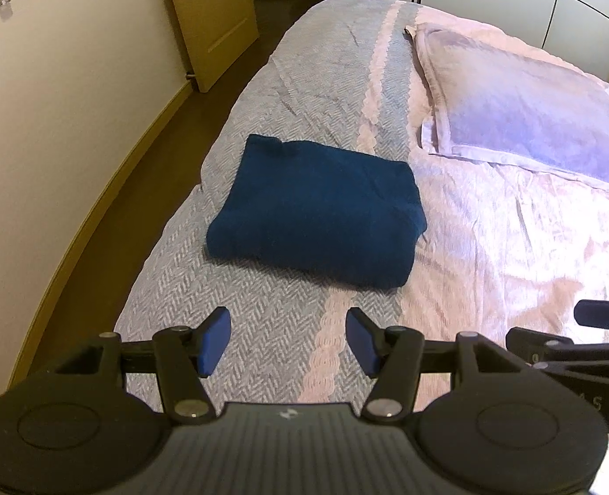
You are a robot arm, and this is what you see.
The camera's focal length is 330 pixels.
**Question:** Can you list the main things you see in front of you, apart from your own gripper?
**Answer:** Folded dark blue cloth, bed, grey and pink bedding, pale pillow, wall, floor, yellowish door

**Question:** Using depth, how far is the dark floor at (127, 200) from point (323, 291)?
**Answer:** 118.0 centimetres.

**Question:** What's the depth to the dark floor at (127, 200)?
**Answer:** 128.7 centimetres.

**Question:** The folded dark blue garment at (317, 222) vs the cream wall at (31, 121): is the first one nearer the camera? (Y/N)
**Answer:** Y.

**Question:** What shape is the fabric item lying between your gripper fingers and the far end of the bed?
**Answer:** It is folded into a roughly rectangular bundle with rounded edges.

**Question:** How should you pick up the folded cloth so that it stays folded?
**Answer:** Grip all its layers together and lift slowly

